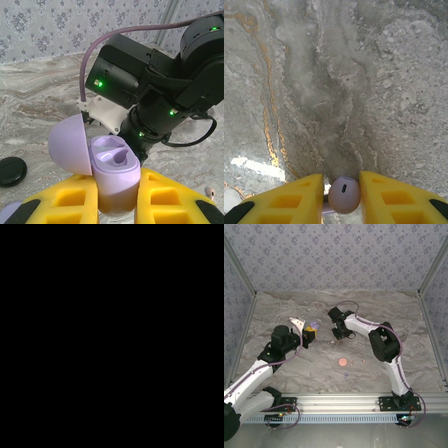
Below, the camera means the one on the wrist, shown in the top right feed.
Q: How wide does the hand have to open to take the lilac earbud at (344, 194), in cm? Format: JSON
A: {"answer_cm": 1.5}
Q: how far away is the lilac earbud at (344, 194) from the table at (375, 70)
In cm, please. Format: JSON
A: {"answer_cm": 5.8}
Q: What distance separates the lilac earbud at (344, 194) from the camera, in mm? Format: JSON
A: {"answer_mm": 83}
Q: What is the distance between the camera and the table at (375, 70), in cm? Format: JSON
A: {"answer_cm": 8.2}
